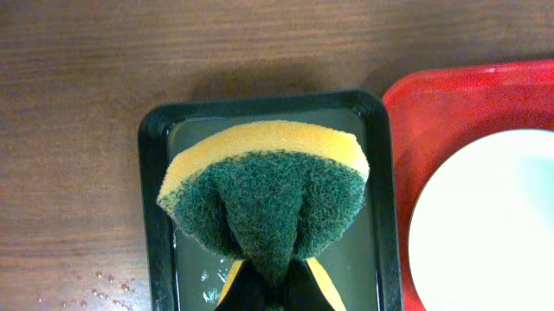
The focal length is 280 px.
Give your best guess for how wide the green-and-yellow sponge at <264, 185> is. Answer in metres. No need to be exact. 0.05
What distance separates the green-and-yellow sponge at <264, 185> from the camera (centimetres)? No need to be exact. 7
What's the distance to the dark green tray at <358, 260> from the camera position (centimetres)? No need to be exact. 24
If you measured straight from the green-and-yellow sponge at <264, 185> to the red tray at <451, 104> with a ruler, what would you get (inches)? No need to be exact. 10
